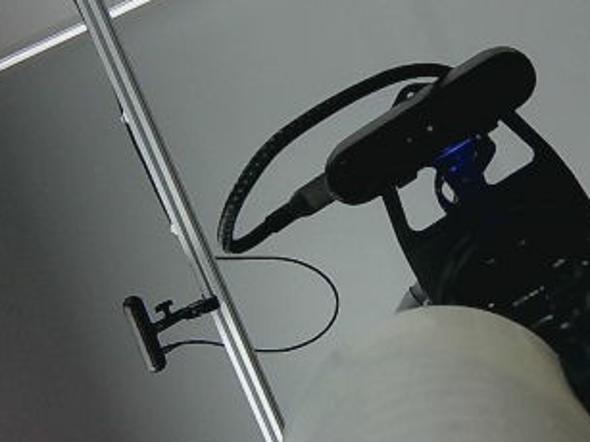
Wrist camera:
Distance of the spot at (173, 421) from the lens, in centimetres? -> roughly 265.9cm
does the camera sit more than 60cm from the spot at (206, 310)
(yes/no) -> yes
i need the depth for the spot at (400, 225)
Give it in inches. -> roughly 13.0in
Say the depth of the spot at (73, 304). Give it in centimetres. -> roughly 269.0cm
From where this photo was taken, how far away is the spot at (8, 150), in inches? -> roughly 105.4in
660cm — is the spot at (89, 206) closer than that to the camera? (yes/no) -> yes
